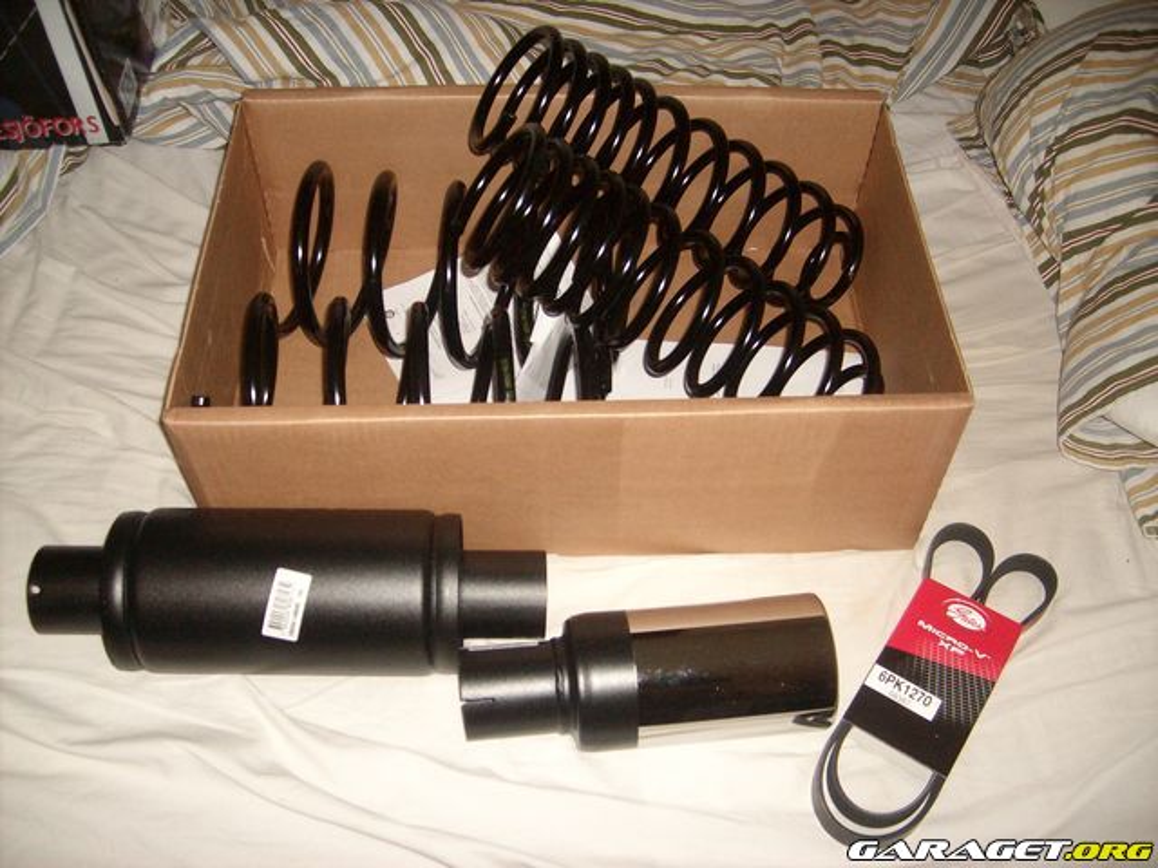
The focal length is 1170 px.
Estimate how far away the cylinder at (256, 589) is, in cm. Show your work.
Opposite edges: (27, 589), (547, 589)
Physical size ≈ 40.2 cm
Apparent size = 547 - 27 = 520 px
Distance from the camera = focal length · physical size / apparent size = 1170 · 40.2 / 520 = 90.5 cm
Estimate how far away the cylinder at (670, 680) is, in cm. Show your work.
Opposite edges: (459, 694), (837, 659)
Physical size ≈ 28.5 cm
Apparent size = √((837 - 459)² + (694 - 659)²) = 380 px
Distance from the camera = focal length · physical size / apparent size = 1170 · 28.5 / 380 = 87.8 cm
